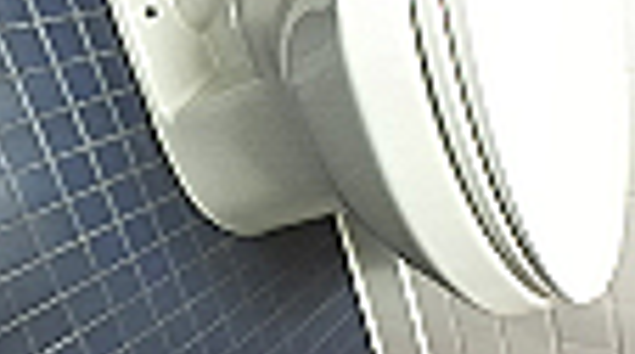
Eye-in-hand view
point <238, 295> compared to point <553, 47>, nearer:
Point <553, 47>.
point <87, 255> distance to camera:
588 mm.
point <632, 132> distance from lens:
658 mm.
